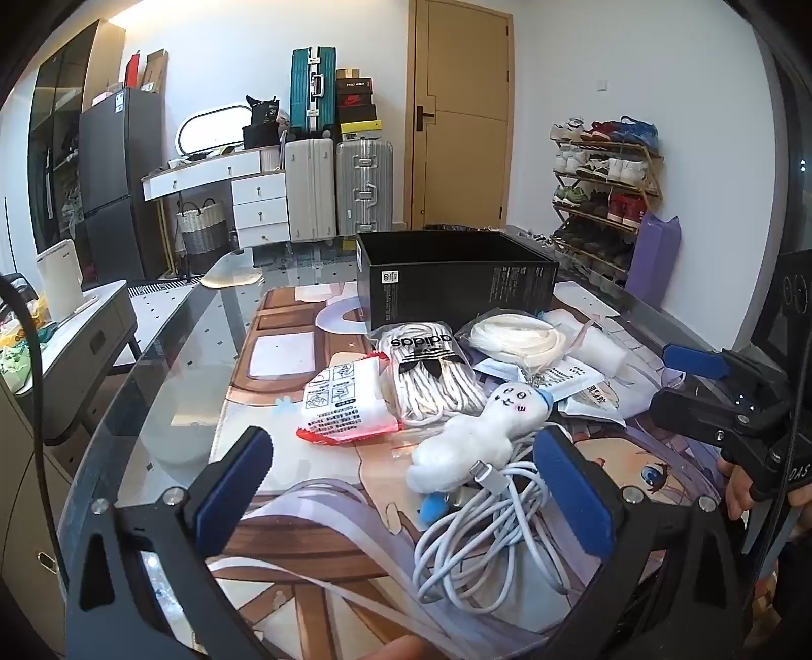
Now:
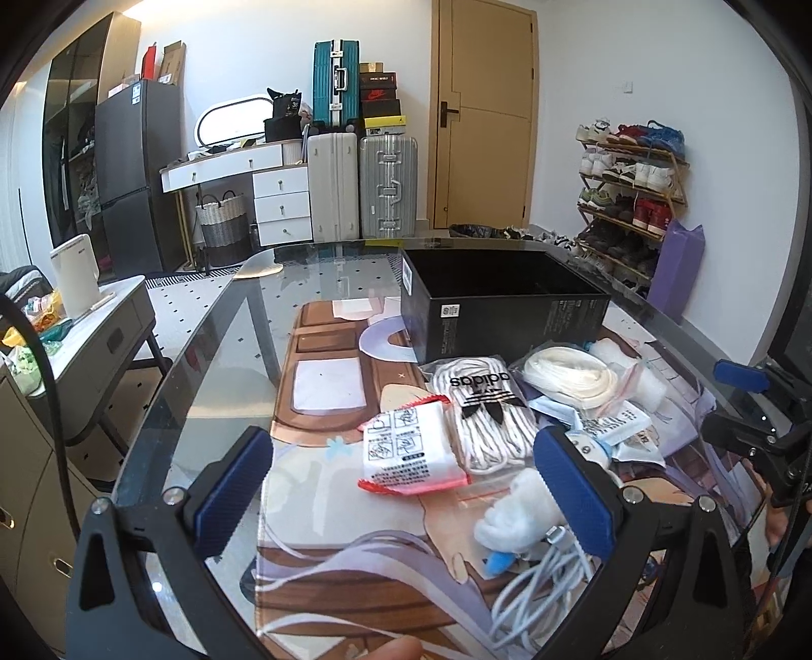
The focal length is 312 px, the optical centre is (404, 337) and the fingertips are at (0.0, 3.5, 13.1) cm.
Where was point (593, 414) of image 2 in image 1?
[537, 370]
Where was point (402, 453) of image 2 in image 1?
[336, 400]
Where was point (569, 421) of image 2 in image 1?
[512, 378]
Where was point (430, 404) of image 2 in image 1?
[368, 360]
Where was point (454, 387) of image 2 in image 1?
[395, 347]
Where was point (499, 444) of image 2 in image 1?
[435, 396]
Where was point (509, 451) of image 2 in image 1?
[446, 403]
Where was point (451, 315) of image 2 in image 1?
[392, 281]
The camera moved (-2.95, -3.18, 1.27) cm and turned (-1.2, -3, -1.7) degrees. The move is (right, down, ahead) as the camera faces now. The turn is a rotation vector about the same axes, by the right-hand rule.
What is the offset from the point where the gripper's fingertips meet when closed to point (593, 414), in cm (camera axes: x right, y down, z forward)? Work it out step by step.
In image 1: (537, 370)
Lens distortion: too large to triangulate
Depth by eye ≈ 18.2 cm
Right of the camera ≈ 13.0 cm
Down from the camera ≈ 5.3 cm
From the fingertips = (right, down, depth) - fingertips = (13.0, 5.3, 18.2) - (0.0, 3.5, 13.1) = (13.0, 1.8, 5.1) cm
Would the fingertips close on that exact spot? no
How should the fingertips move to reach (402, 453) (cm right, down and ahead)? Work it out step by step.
In image 1: (336, 400)
Lens distortion: small
Corrected for the turn = (336, 400) rotated by (1.2, 3, 1.7) degrees = (351, 391)
Parallax in y = 391 - 453 = -62 px
Pixels from centre = 391 - 337 = 54 px
Depth = (focal length × move down - pixels from centre × move ahead) / parallax = (312 × (-3.18) - 54 × 1.27) / (-62) = (-992.16 - 68.58) / (-62) = -1060.74 / (-62) = 17.1 cm
Right of the camera ≈ -0.1 cm
Down from the camera ≈ 6.6 cm
From the fingertips = (right, down, depth) - fingertips = (-0.1, 6.6, 17.1) - (0.0, 3.5, 13.1) = (-0.1, 3.1, 4.0) cm
Would the fingertips close on that exact spot? no
